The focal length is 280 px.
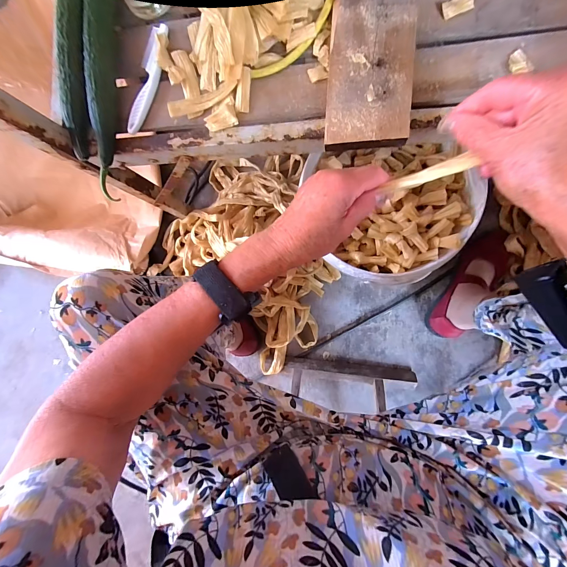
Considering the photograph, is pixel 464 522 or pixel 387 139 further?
pixel 387 139

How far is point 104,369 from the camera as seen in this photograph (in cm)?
21.5

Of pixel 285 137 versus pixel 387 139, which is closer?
pixel 387 139

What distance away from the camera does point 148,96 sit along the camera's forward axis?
1.157 ft

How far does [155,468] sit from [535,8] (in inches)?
23.64

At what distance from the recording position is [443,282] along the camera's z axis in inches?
24.92

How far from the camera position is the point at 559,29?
0.923 ft

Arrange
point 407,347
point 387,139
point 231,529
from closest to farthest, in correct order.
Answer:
point 231,529
point 387,139
point 407,347

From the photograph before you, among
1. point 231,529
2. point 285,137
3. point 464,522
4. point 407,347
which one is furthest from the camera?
point 407,347

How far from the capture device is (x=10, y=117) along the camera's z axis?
29.5 centimetres

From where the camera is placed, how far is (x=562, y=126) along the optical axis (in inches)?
6.50

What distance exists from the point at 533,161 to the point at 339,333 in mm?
525

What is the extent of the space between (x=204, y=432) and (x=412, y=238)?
1.214 ft

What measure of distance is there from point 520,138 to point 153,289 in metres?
0.370

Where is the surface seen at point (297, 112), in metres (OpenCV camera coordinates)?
(0.017, -0.198, 0.327)

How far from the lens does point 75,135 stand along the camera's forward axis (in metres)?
0.354

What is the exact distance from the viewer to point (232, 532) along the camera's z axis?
197mm

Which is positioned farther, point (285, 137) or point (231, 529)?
point (285, 137)

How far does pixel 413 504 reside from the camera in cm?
23.6

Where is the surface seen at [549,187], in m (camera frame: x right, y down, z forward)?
(0.163, -0.059, 0.173)

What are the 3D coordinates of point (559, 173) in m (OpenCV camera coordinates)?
(0.165, -0.066, 0.169)

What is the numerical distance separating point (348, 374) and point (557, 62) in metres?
0.561

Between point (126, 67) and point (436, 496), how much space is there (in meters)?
0.594
